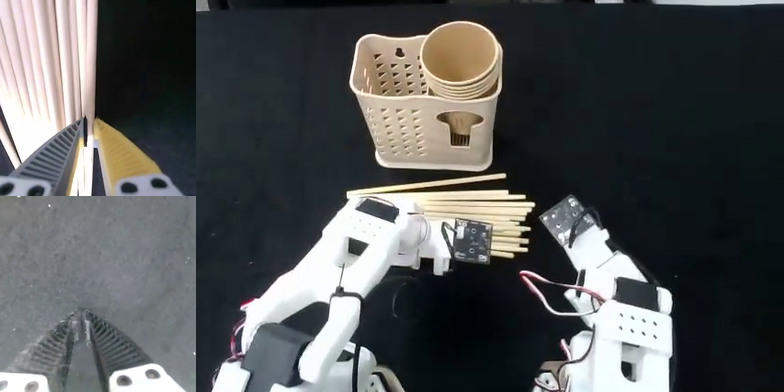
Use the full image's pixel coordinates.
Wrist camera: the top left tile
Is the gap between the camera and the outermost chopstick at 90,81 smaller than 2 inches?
no
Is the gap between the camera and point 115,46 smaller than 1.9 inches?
no
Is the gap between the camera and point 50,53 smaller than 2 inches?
no
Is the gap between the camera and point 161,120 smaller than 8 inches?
yes
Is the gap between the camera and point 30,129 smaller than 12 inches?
yes
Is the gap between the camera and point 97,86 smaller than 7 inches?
yes
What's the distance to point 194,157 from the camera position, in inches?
4.9 inches
